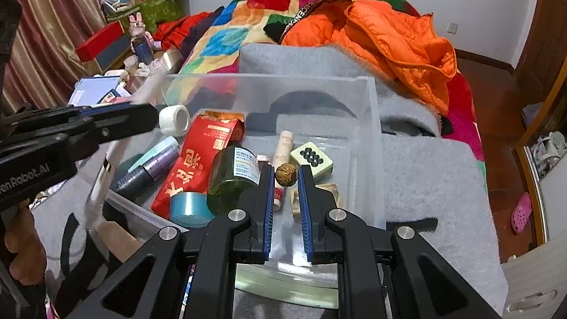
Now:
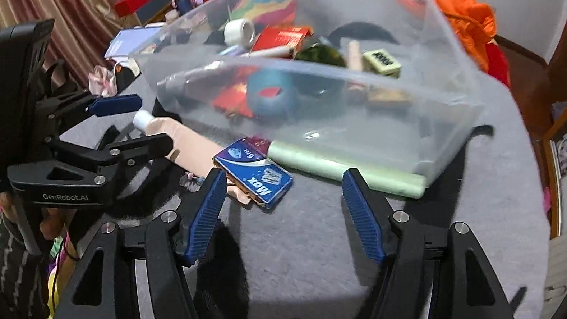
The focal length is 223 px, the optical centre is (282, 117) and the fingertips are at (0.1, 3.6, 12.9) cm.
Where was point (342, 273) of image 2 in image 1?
out of view
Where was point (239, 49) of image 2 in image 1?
[172, 144]
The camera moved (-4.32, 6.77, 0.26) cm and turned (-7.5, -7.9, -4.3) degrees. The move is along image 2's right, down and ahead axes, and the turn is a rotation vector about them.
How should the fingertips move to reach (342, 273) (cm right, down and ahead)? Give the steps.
Same point in image 1: out of view, so can't triangulate
Depth by eye ≈ 9.9 cm
Right of the camera ≈ 3.3 cm
Down from the camera ≈ 8.7 cm
Offset = (right, down, depth) − fingertips = (3.3, 8.7, 9.9) − (0.1, 3.6, 12.9) = (3.2, 5.1, -3.0) cm
Is that point where the fingertips would close? no
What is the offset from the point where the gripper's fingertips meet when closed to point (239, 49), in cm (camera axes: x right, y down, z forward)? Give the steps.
Same point in image 1: (172, 144)
Lens distortion: too large to triangulate
Depth by eye ≈ 24.7 cm
Right of the camera ≈ -5.0 cm
Down from the camera ≈ -7.9 cm
Offset = (right, down, depth) − fingertips = (-5.0, -7.9, 24.7) − (0.1, 3.6, 12.9) = (-5.1, -11.5, 11.8) cm
Is that point where the fingertips would close? no
